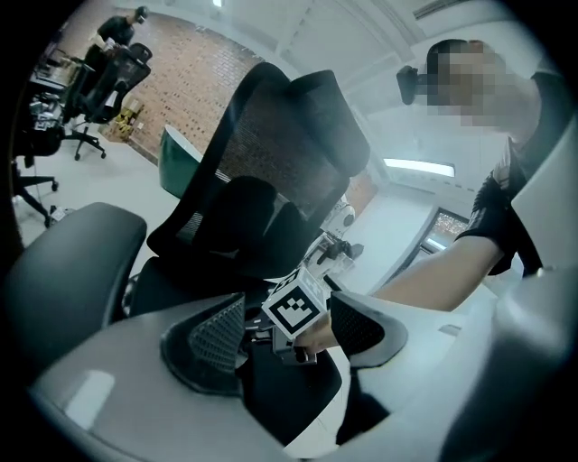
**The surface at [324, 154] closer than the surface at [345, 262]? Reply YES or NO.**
YES

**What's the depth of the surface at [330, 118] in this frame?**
34.8 cm

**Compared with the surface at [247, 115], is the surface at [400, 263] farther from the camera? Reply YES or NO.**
YES

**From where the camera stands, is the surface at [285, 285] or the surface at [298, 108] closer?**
the surface at [285, 285]

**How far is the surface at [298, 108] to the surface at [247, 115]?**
14.4 cm

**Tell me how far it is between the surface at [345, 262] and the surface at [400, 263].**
105.4 cm

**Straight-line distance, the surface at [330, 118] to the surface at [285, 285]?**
47.8 cm

